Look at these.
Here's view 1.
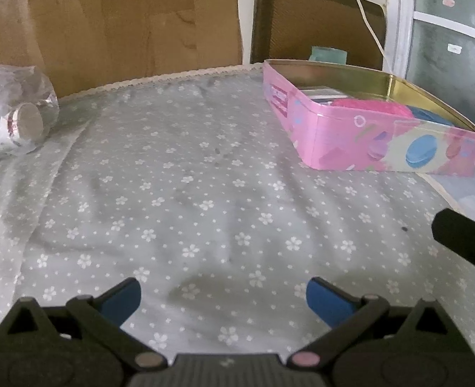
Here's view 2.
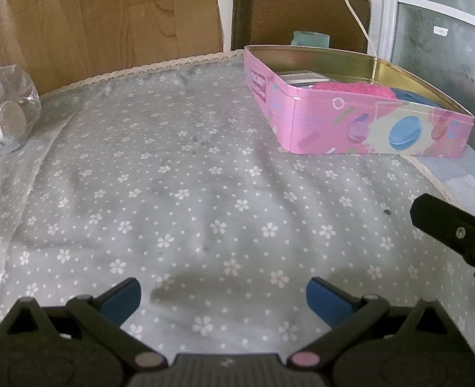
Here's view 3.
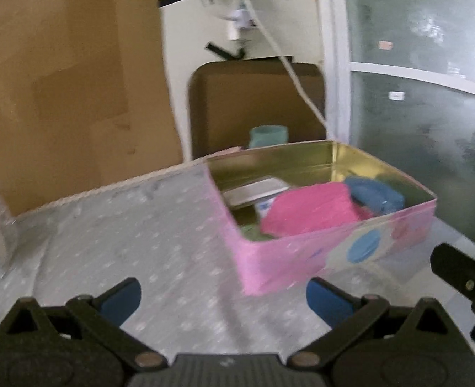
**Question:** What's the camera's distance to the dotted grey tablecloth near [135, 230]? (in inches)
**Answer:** 16.0 inches

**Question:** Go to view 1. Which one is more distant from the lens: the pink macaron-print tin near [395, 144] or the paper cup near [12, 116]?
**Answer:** the paper cup

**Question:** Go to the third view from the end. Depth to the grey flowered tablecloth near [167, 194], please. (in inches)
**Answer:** 9.1 inches

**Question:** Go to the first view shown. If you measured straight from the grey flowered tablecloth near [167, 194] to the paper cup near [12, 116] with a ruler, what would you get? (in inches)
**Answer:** 14.0 inches

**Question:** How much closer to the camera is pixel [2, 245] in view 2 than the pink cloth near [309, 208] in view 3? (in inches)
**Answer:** 7.1 inches

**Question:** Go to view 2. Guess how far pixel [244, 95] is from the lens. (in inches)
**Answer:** 15.7 inches

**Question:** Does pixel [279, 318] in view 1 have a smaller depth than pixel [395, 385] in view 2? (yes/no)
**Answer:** no

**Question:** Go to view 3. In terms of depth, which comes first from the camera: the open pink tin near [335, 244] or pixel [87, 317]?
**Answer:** pixel [87, 317]

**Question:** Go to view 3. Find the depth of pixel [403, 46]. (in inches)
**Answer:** 15.7 inches

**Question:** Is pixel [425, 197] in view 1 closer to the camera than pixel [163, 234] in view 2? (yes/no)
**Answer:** no

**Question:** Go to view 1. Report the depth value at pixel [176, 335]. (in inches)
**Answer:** 5.1 inches

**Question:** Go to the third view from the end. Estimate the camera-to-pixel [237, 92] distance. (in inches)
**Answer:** 19.2 inches

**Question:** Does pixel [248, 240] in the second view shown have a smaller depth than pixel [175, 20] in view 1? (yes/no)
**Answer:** yes

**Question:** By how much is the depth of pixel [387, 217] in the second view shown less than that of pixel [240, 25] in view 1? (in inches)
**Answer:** 10.4 inches

